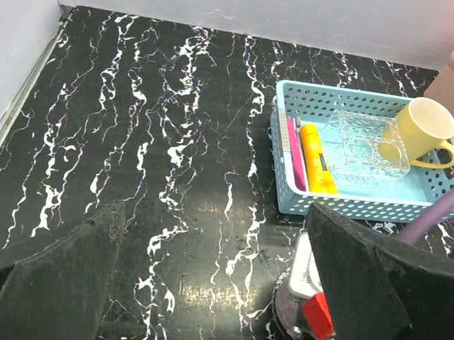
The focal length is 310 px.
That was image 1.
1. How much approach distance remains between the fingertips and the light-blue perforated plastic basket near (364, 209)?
156 millimeters
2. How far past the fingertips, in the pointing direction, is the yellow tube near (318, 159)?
251 millimeters
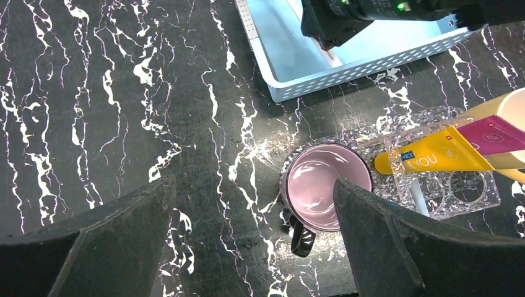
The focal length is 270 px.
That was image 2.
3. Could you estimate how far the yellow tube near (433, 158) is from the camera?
246 millimeters
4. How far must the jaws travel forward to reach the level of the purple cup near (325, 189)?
101 millimeters
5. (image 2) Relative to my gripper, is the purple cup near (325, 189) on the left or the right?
Right
